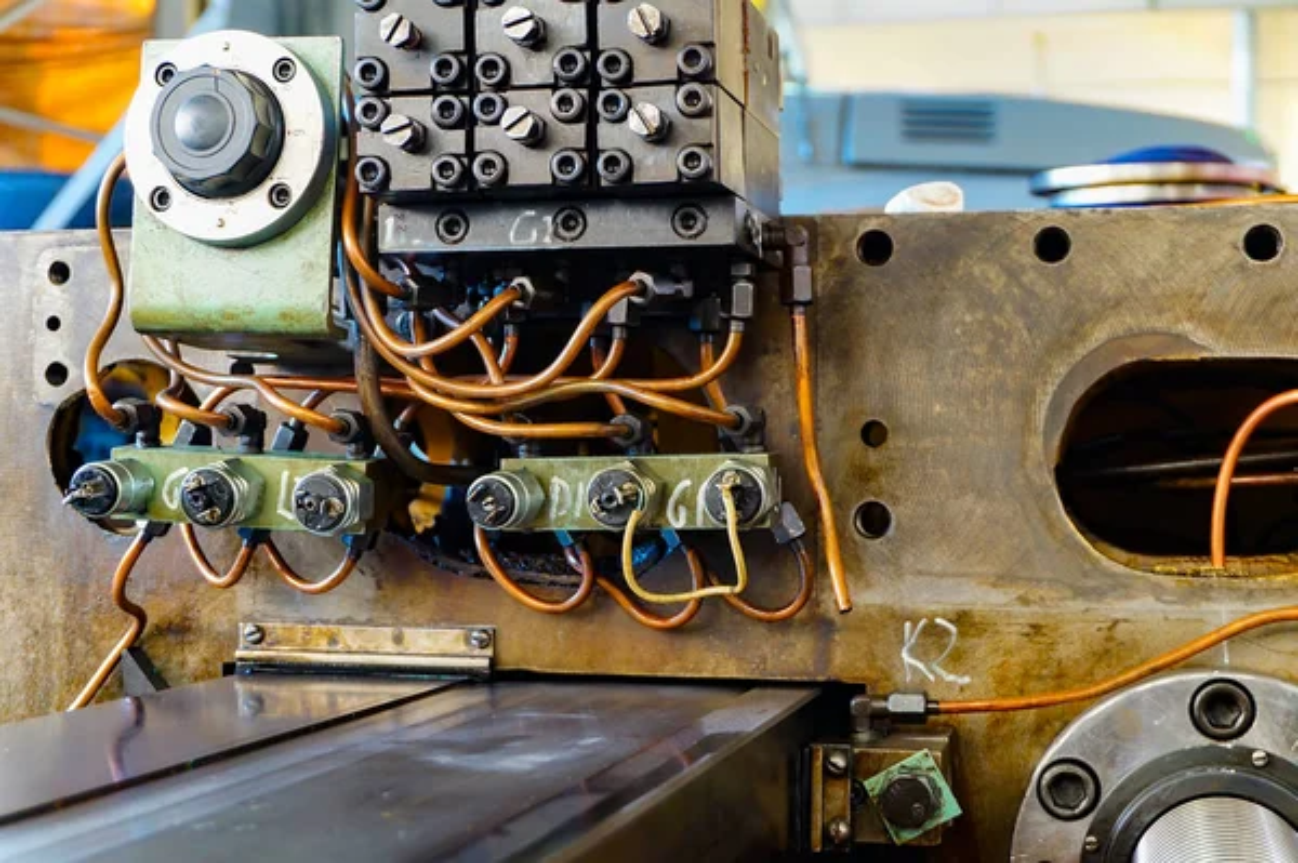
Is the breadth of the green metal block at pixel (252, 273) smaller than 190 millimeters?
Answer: yes
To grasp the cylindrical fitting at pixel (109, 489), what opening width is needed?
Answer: 22 millimeters
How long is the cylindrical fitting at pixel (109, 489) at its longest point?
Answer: 37 millimeters
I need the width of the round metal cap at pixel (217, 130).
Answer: 52 millimeters
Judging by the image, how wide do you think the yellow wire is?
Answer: 48 millimeters
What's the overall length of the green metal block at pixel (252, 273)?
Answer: 135 millimeters
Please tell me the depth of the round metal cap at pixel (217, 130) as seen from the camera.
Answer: 875 millimeters
